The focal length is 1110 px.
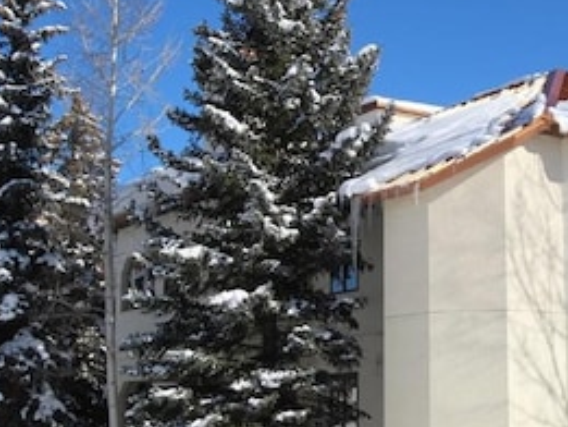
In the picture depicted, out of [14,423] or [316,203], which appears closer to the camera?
[316,203]

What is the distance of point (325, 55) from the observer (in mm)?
20806

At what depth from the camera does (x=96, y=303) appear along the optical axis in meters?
27.7

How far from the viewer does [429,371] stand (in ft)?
58.2

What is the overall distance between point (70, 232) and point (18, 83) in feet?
11.6

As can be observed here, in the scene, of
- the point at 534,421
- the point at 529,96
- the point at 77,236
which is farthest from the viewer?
the point at 77,236

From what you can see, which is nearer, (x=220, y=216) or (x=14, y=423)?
(x=220, y=216)

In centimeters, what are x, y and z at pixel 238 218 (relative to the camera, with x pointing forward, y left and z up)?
(1929, 77, -9)

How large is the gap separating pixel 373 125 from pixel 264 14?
111 inches

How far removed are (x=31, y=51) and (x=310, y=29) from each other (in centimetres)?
812

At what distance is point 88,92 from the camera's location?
24523 mm

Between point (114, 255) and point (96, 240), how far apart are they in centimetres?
139

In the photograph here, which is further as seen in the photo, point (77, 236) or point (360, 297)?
point (77, 236)

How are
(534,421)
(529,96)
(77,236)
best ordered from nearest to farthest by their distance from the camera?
(534,421) → (529,96) → (77,236)

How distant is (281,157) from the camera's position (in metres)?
20.0

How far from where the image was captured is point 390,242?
18867 millimetres

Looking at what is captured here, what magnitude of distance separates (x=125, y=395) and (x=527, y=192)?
518 inches

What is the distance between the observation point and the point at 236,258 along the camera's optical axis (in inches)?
758

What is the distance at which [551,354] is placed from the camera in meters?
18.1

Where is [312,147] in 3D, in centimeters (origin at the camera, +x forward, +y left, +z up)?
(2033, -52, 121)

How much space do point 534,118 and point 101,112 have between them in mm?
9935

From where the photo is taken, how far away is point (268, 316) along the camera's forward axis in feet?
63.0

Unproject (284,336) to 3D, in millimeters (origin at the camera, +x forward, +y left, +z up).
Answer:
(19593, -9, -2156)
